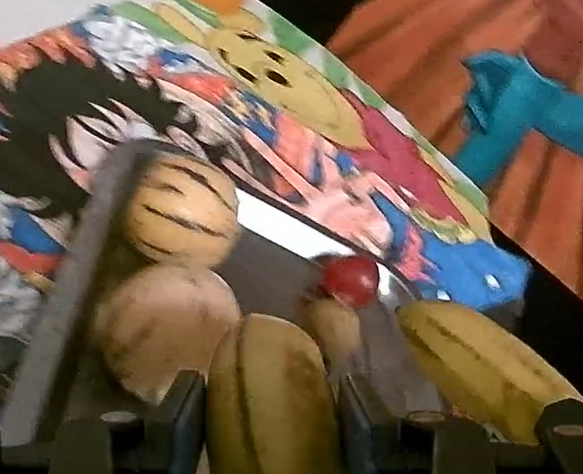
ok so point (206, 428) and the red cherry fruit at (352, 280), which one is further away from the camera in this shot
Answer in a sentence. -> Comparing how far point (206, 428) and the red cherry fruit at (352, 280) are from the camera, the farther is the red cherry fruit at (352, 280).
ok so the metal tray at (275, 248) and the yellow star fruit at (280, 451), which one is further away from the camera in this shot
Answer in a sentence. -> Comparing how far the metal tray at (275, 248) and the yellow star fruit at (280, 451) are from the camera, the farther is the metal tray.
ok so the small tan fruit at (334, 325) and point (267, 408), which one is further away from the camera in this shot
Answer in a sentence. -> Comparing how far the small tan fruit at (334, 325) and point (267, 408) are from the camera, the farther is the small tan fruit at (334, 325).
ok so point (383, 271) and point (3, 91), which one is further away from the camera in this shot
Answer in a sentence. -> Comparing how far point (383, 271) and point (3, 91) are from the camera, the farther is point (383, 271).
Could you tell me how far apart the small tan fruit at (334, 325) and point (267, 408) really are in mm? Answer in a sentence. -> Measured point to point, the small tan fruit at (334, 325) and point (267, 408) are 185 millimeters apart.
Length of the straight line joining the metal tray at (275, 248) and the red cherry fruit at (352, 280) in mm? Answer in a sentence. -> The segment joining the metal tray at (275, 248) and the red cherry fruit at (352, 280) has a length of 47 millimeters.
Quick one: depth of point (51, 276) in mm? Answer in a sentence. -> The estimated depth of point (51, 276) from the camera is 256 millimeters.
Compute the depth of point (101, 258) in camera coordinates. Use mm. Answer in a sentence. -> The range from the camera to point (101, 258) is 268 millimeters.
